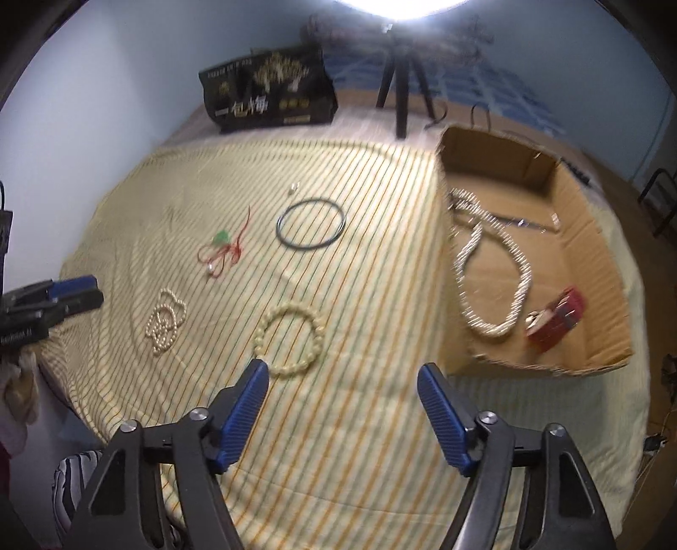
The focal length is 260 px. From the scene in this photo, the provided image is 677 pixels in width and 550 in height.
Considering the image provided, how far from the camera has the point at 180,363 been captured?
0.203m

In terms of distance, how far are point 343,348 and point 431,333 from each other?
0.231 ft

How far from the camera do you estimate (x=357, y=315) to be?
20.9 cm

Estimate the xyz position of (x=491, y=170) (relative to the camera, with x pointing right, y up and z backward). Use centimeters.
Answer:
(19.1, 15.6, -26.3)

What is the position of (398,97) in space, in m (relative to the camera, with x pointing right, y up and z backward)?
(0.088, 0.297, -0.305)

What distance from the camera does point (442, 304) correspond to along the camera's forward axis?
205mm

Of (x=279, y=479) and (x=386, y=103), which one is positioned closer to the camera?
(x=279, y=479)

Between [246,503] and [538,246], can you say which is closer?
[246,503]

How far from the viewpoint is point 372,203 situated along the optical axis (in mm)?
266

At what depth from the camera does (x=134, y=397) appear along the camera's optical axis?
7.41 inches

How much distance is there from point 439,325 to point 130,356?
12.29 inches

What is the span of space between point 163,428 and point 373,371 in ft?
0.496

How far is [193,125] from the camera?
1.514ft

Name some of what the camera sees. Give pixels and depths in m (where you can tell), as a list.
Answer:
- cardboard box (609, 270)
- green charm (222, 251): 0.255 m
- thick rope necklace (491, 279)
- dark ring (311, 226)
- cream bead bracelet (290, 341)

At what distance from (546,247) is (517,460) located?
10.02 inches

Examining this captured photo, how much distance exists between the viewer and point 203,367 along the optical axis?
19.9 cm

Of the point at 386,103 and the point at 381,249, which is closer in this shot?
the point at 381,249

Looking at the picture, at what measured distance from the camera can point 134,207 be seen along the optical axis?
32.4cm
